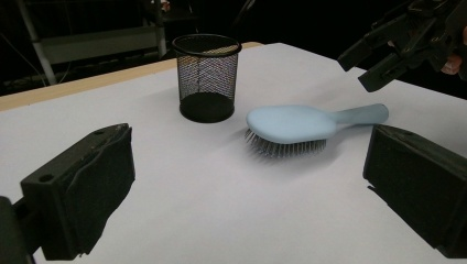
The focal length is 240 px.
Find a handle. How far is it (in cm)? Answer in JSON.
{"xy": [371, 113], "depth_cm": 36.0}
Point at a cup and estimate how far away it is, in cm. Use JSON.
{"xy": [199, 57], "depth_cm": 28.0}
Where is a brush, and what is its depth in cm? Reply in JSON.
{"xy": [291, 129], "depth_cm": 27.4}
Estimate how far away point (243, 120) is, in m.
0.351
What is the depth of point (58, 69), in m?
1.687
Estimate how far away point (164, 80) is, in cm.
43.9
